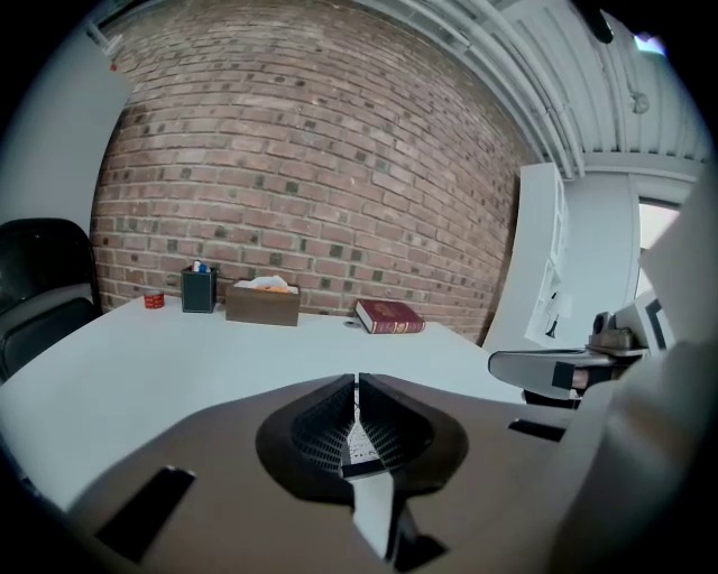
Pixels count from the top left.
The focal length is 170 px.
The distance between the camera and the surface at column 476, row 169 comes out to 0.69 metres.
Out of the brick wall near column 304, row 167 and the surface at column 224, row 376, the one further from the camera is the brick wall near column 304, row 167.
The camera depth at the surface at column 301, row 198 is 0.48 metres.
The depth of the surface at column 295, row 266 is 0.53 metres.
